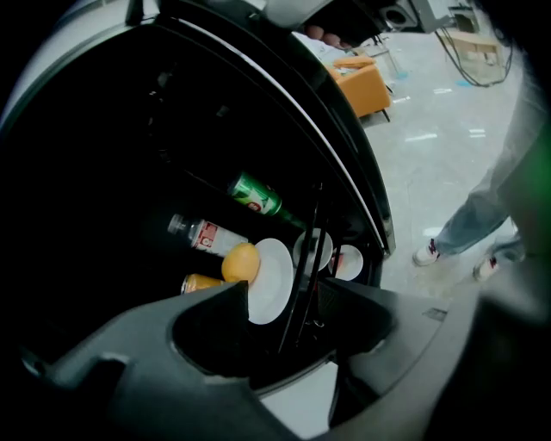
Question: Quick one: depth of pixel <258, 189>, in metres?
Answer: about 0.252 m

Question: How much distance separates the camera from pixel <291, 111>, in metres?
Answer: about 0.130 m

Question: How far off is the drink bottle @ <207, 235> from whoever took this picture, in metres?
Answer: about 0.236 m

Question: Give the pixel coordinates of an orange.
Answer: <240, 263>

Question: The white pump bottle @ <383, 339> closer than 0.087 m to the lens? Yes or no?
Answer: white pump bottle not visible

